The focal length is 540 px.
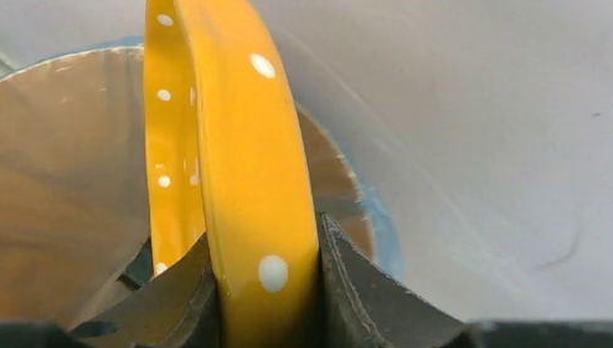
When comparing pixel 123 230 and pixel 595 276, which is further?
pixel 123 230

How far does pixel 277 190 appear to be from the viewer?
4.27 inches

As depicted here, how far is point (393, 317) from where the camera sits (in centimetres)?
7.9

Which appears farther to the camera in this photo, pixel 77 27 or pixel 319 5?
pixel 77 27

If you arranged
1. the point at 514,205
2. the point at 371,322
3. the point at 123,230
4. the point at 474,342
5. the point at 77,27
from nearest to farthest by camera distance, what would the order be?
the point at 474,342 → the point at 371,322 → the point at 514,205 → the point at 123,230 → the point at 77,27

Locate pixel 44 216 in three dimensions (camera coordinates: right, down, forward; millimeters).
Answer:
(-173, 28, 345)

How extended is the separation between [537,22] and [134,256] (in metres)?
0.330

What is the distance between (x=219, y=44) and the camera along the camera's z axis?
11.5 cm

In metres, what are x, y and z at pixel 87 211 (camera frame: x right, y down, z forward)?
(-0.153, 0.026, 0.368)

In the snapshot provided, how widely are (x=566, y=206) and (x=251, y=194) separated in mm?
179

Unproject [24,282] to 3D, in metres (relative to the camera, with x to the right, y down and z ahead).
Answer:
(-0.191, 0.074, 0.354)

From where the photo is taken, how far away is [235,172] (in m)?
0.106

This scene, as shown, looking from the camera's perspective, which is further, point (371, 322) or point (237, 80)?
point (237, 80)

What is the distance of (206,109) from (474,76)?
0.142m

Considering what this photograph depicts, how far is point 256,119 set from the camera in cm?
11.2

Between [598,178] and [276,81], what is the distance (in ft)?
0.515

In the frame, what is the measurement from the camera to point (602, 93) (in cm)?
18.8

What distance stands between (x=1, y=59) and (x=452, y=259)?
1.800 feet

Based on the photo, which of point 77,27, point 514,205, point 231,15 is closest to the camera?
point 231,15

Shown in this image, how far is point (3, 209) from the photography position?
312 mm

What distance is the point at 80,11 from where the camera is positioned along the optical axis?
0.401 m

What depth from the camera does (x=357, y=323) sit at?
0.249ft

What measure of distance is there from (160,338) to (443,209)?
0.787 ft
